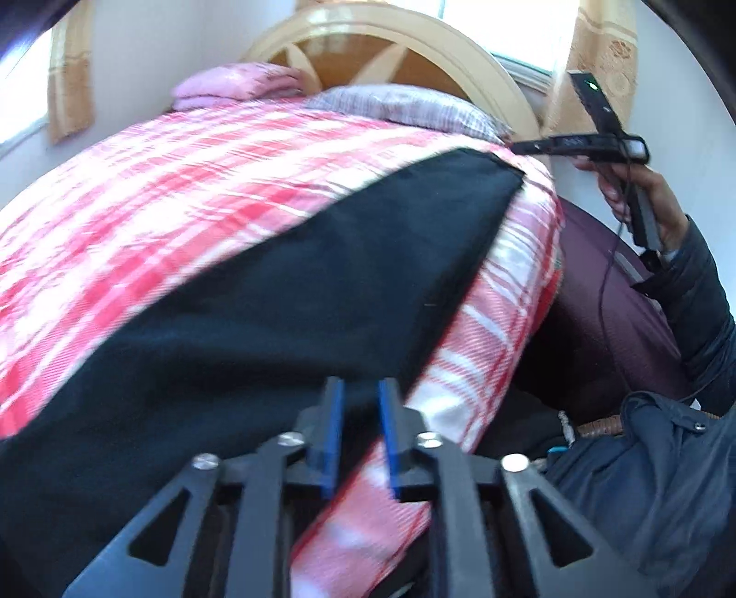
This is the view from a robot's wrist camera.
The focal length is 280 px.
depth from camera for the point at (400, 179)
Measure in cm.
27.4 centimetres
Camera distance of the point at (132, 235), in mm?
218 millimetres
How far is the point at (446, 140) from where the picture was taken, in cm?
47.9 centimetres
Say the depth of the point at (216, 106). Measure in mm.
804 millimetres
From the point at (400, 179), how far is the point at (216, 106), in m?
1.074 metres
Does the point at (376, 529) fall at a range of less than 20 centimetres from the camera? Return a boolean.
true
